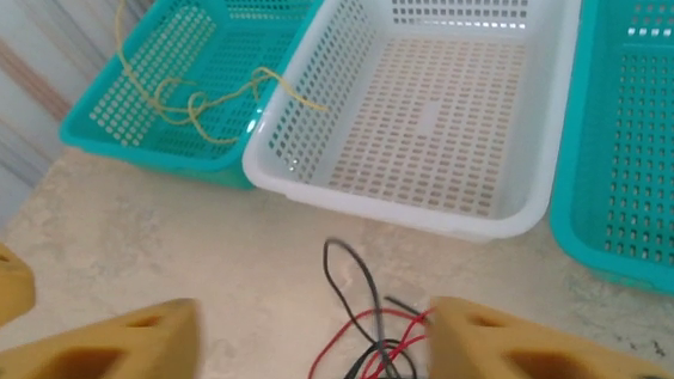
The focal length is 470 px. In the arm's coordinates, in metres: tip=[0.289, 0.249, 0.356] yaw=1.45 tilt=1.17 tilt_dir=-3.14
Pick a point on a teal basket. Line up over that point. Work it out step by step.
Teal basket: pixel (624, 200)
Spot straight below the gripper: below the image
Gap right in the image ≈ 0.192 m
Gap up in the image ≈ 0.201 m
Image right, in the arm's axes = (cos(yaw), sin(yaw)) = (cos(1.45), sin(1.45)) = (0.121, 0.993)
Image up, in the arm's axes = (-sin(yaw), cos(yaw)) = (-0.993, 0.121)
Move = gap right × image right + gap up × image up = 0.192 × (0.121, 0.993) + 0.201 × (-0.993, 0.121) = (-0.176, 0.215) m
Goal = tip + move = (0.289, 0.249) + (-0.176, 0.215) = (0.113, 0.464) m
Distance to move = √((-0.176)² + 0.215²) = 0.278 m
Lined up before the move (within 0.02 m)? 0.278 ≥ 0.02, so no
